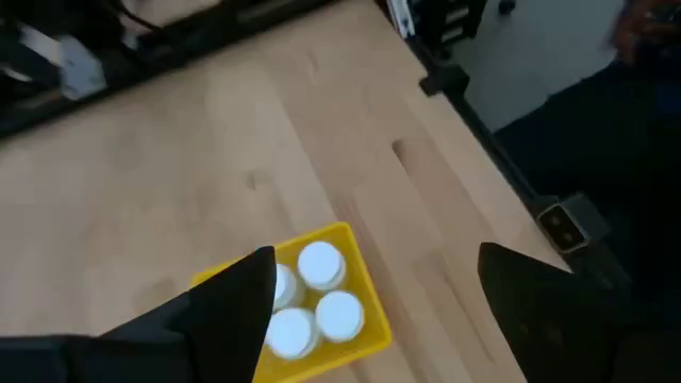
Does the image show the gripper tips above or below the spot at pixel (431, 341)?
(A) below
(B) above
(B)
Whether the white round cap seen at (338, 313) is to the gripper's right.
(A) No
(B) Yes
(A)
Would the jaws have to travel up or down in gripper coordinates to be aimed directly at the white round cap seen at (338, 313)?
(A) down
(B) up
(A)
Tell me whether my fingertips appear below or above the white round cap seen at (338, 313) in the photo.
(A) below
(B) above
(B)
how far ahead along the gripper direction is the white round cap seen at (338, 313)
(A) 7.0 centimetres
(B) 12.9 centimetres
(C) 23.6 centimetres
(B)
